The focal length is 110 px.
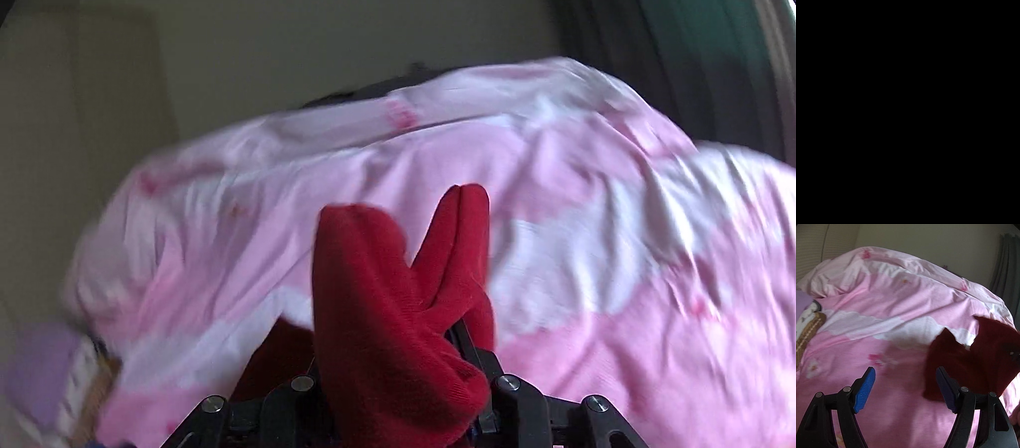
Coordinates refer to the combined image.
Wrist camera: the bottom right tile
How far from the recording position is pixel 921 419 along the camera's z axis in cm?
15.1

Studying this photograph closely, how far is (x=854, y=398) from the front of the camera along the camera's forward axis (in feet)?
0.20

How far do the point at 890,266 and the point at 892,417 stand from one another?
60.9 centimetres

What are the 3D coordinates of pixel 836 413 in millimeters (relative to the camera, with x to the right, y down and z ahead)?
(-126, 137, 117)

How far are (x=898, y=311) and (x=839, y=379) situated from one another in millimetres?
298

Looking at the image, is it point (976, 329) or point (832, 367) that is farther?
point (976, 329)

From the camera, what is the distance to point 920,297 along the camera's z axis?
42.4 centimetres

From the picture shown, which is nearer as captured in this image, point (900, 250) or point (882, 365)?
point (882, 365)

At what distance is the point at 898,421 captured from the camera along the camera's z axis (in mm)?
144

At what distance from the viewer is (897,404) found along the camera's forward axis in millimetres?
171

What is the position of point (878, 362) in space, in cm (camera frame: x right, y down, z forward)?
(-6.8, 6.2, 23.3)

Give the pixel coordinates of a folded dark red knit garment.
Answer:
(975,356)

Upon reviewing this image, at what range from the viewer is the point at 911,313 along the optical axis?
0.38 m

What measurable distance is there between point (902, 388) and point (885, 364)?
69mm

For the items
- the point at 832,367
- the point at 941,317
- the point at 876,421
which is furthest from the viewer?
the point at 941,317

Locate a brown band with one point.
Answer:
(805,337)

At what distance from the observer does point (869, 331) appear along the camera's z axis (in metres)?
0.30

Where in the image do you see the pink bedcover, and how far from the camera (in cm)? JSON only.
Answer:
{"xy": [889, 320], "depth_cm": 34.2}

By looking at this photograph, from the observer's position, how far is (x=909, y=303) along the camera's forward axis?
15.99 inches

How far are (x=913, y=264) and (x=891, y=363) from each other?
1.757ft
